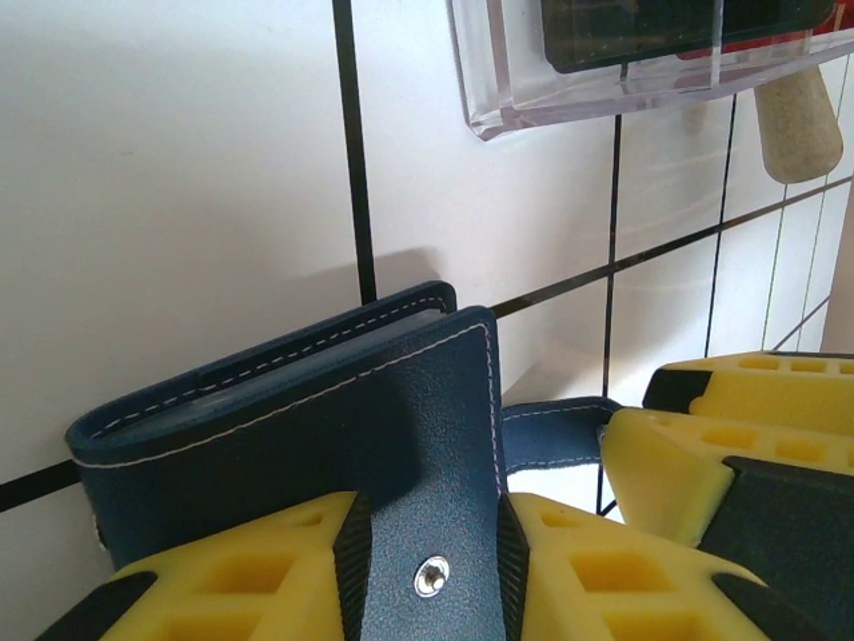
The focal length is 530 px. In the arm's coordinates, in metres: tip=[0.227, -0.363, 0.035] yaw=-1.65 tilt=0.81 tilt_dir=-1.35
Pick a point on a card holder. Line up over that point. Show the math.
Card holder: pixel (294, 441)
Where the gripper would land: (403, 499)
Offset right in the image ~ -0.021 m
Offset up in the image ~ 0.018 m
Image right, in the arm's axes = (cos(yaw), sin(yaw)) = (cos(-1.65), sin(-1.65)) = (-0.079, -0.997)
Image up, in the arm's axes = (-sin(yaw), cos(yaw)) = (0.997, -0.079)
Move = offset right * image right + offset up * image up = -0.021 * (-0.079, -0.997) + 0.018 * (0.997, -0.079) = (0.020, 0.020) m
Target = tip + move = (0.227, -0.363) + (0.020, 0.020) = (0.247, -0.343) m
Length of the move = sqrt(0.020**2 + 0.020**2) = 0.028 m
Lined up before moving (within 0.02 m)? 0.028 >= 0.02, so no
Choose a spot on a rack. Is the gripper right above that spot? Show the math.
Rack: pixel (534, 107)
Where the gripper would land: (403, 499)
Offset right in the image ~ 0.052 m
Offset up in the image ~ 0.075 m
Image right, in the arm's axes = (cos(yaw), sin(yaw)) = (cos(-1.65), sin(-1.65)) = (-0.079, -0.997)
Image up, in the arm's axes = (-sin(yaw), cos(yaw)) = (0.997, -0.079)
Move = offset right * image right + offset up * image up = 0.052 * (-0.079, -0.997) + 0.075 * (0.997, -0.079) = (0.071, -0.058) m
Target = tip + move = (0.227, -0.363) + (0.071, -0.058) = (0.298, -0.421) m
Length of the move = sqrt(0.071**2 + (-0.058)**2) = 0.092 m
Lined up (within 0.02 m)? 0.092 >= 0.02, so no
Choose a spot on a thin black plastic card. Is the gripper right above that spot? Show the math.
Thin black plastic card: pixel (641, 34)
Where the gripper would land: (403, 499)
Offset right in the image ~ 0.057 m
Offset up in the image ~ 0.088 m
Image right, in the arm's axes = (cos(yaw), sin(yaw)) = (cos(-1.65), sin(-1.65)) = (-0.079, -0.997)
Image up, in the arm's axes = (-sin(yaw), cos(yaw)) = (0.997, -0.079)
Move = offset right * image right + offset up * image up = 0.057 * (-0.079, -0.997) + 0.088 * (0.997, -0.079) = (0.083, -0.064) m
Target = tip + move = (0.227, -0.363) + (0.083, -0.064) = (0.310, -0.427) m
Length of the move = sqrt(0.083**2 + (-0.064)**2) = 0.105 m
Lined up (within 0.02 m)? 0.105 >= 0.02, so no
